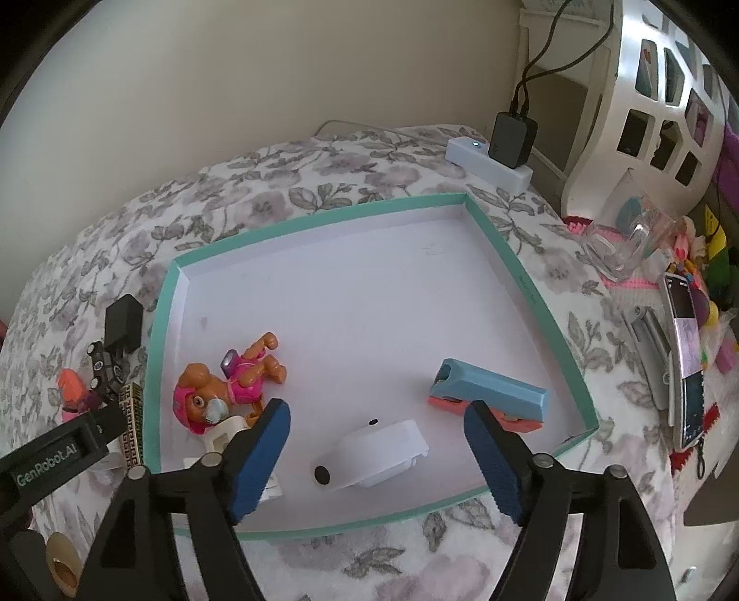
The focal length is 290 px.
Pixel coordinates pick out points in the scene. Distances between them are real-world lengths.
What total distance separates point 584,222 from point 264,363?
15.42 inches

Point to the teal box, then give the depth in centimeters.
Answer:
[532, 294], 19.0 centimeters

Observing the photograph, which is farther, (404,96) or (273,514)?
(404,96)

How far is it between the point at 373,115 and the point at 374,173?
20.6 centimetres

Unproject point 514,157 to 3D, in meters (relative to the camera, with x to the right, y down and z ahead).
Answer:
(0.165, -0.199, 0.265)

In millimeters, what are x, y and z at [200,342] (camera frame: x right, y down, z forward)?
(-145, 14, 205)

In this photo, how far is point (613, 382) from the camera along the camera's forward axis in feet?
0.57

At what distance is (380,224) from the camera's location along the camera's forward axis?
0.25 m

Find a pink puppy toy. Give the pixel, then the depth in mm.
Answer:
[221, 387], 150 mm

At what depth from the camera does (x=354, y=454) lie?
0.12 metres

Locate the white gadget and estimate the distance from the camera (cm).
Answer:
(378, 450), 12.0 cm

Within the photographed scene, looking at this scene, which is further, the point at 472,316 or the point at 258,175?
the point at 258,175

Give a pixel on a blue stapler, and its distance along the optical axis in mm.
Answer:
(490,394), 137 mm

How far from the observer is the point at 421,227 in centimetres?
25.7

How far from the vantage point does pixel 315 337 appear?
20.3 cm

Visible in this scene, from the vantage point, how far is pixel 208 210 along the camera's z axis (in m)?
0.30

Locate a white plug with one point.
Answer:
(226, 432)

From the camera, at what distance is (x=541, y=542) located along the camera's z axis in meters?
0.04

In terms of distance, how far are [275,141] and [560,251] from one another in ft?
1.58

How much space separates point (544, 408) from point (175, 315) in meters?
0.29

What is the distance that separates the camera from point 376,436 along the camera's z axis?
0.12 meters

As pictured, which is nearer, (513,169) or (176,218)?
(513,169)
